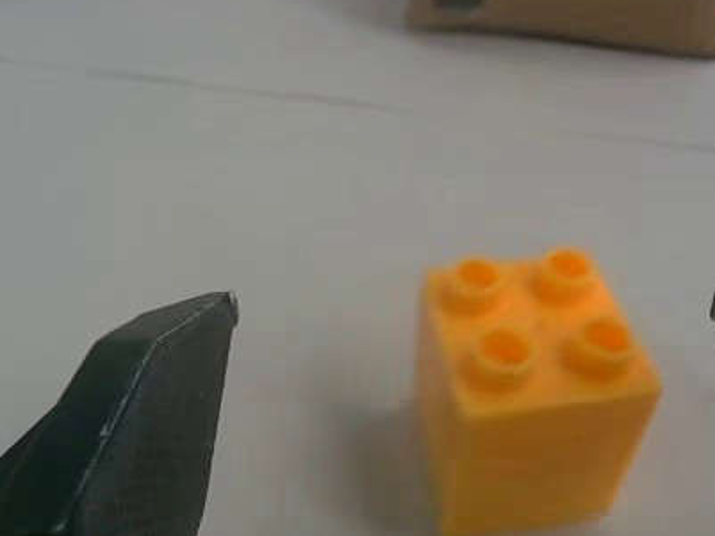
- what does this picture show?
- a yellow-orange toy building block with four round studs sits on a pale surface, with a dark gripper finger at the left and part of a brown object at the top.
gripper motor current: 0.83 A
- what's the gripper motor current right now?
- 0.83 A
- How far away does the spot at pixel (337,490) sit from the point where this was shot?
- 12.8 cm
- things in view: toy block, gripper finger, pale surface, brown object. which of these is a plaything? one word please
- block
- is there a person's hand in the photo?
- no, there isn't
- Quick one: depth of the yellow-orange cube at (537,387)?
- 10.7 cm
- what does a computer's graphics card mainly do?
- renders images for the display
